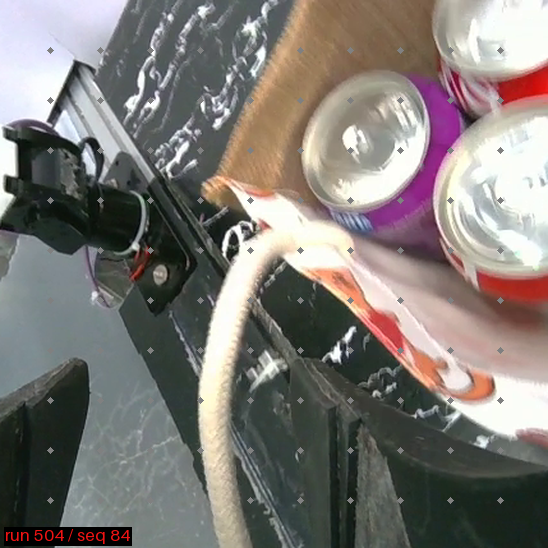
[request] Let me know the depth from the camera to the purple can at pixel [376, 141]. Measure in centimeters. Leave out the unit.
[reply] 18.7
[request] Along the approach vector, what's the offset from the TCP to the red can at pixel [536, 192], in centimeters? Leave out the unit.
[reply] 3.8
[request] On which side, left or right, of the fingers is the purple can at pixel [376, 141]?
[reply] right
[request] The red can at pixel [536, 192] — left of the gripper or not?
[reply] No.
